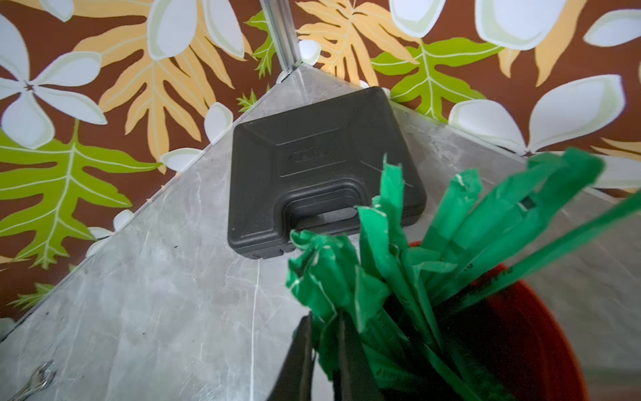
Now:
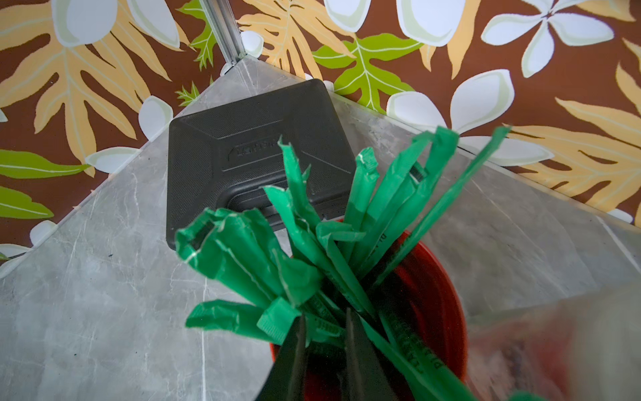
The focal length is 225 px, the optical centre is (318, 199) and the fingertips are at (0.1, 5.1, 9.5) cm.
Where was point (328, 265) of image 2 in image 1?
[408, 293]
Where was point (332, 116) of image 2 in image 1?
[392, 125]
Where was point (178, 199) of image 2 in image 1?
[240, 201]
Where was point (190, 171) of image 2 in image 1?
[251, 175]
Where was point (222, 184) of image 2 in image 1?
[280, 189]
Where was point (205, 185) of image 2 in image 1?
[264, 189]
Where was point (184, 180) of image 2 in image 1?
[245, 183]
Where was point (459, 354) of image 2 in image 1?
out of view
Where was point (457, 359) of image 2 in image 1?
out of view
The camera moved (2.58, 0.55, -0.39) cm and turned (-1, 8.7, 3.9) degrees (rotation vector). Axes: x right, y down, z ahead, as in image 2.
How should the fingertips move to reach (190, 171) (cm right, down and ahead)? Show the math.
Same point in image 1: (251, 175)
Lens distortion: small
With the camera's turn undone = (251, 175) rotated by (1, -8.7, -3.9) degrees = (210, 176)
Parallax in x = 210 - 190 = 20 px
Pixels from centre = 210 - 318 = -108 px
Depth = (focal length × move right - pixels from centre × move ahead) / parallax = (225 × 2.58 - (-108) × (-0.39)) / 20 = (580.5 - 42.12) / 20 = 538.38 / 20 = 26.9 cm
Right of the camera ≈ -15.4 cm
Down from the camera ≈ -3.1 cm
From the fingertips = (right, down, depth) - fingertips = (-15.4, -3.1, 26.9) - (0.1, 5.1, 9.5) = (-15.5, -8.2, 17.4) cm
Between the fingers? no
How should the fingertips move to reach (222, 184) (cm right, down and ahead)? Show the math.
Same point in image 1: (280, 189)
Lens distortion: small
With the camera's turn undone = (280, 189) rotated by (1, -8.7, -3.9) degrees = (243, 189)
Parallax in x = 243 - 222 = 21 px
Pixels from centre = 243 - 318 = -75 px
Depth = (focal length × move right - pixels from centre × move ahead) / parallax = (225 × 2.58 - (-75) × (-0.39)) / 21 = (580.5 - 29.25) / 21 = 551.25 / 21 = 26.2 cm
Right of the camera = (x - centre x) × depth / focal length = (222 - 318) × 26.2 / 225 = -11.2 cm
Down from the camera = (y - centre y) × depth / focal length = (184 - 199) × 26.2 / 225 = -1.7 cm
From the fingertips = (right, down, depth) - fingertips = (-11.2, -1.7, 26.2) - (0.1, 5.1, 9.5) = (-11.3, -6.8, 16.7) cm
Between the fingers? no
